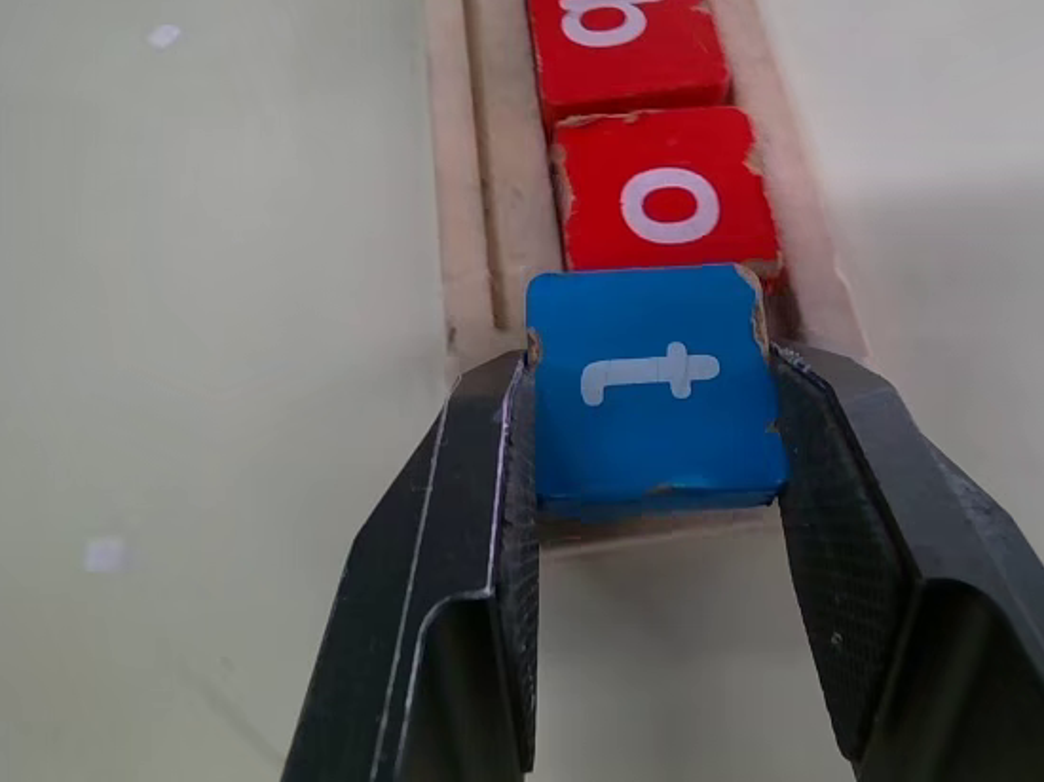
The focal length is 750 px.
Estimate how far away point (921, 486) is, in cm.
6.4
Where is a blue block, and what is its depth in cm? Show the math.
Location: (653, 388)
Edge pixels: (651, 270), (663, 509)
Size in the image = √((663 − 651)² + (509 − 270)²) = 239 px
Real size ≈ 3.1 cm
Distance from the camera = focal length × real size / size in the image = 750 × 3.1 / 239 = 9.7 cm
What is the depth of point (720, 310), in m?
0.10
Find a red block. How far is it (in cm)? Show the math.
Location: (625, 37)
Edge pixels: (536, 51), (715, 28)
Size in the image = √((715 − 536)² + (51 − 28)²) = 180 px
Real size ≈ 3.1 cm
Distance from the camera = focal length × real size / size in the image = 750 × 3.1 / 180 = 12.9 cm
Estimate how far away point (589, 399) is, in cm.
9.3
